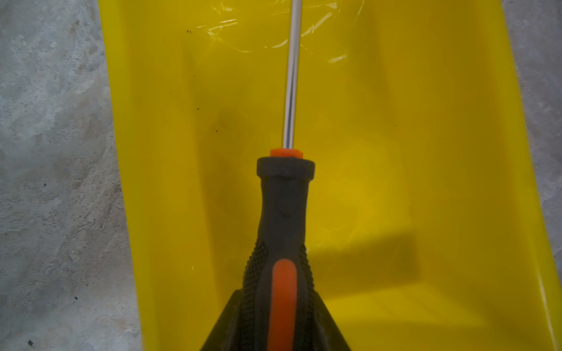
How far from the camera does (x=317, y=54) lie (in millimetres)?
147

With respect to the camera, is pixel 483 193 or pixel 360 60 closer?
pixel 483 193

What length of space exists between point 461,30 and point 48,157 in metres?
0.282

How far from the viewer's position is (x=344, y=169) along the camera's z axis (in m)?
0.145

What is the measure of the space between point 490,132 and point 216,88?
159 mm

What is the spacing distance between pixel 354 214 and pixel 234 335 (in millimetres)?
112

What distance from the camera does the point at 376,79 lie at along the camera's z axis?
14.5cm

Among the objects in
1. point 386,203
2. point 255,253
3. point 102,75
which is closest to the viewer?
point 255,253

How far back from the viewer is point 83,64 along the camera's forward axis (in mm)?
164

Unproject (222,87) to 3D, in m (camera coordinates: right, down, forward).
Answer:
(-0.040, -0.068, 0.150)

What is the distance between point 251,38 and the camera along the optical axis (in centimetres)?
15.0

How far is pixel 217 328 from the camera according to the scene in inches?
2.37

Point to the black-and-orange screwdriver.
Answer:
[284,206]

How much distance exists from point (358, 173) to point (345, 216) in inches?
1.23

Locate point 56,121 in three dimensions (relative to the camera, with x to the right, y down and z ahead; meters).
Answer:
(-0.181, -0.047, 0.163)

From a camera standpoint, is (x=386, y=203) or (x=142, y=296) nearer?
(x=142, y=296)

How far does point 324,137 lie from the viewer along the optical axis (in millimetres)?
146

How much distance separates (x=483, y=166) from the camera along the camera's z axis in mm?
84
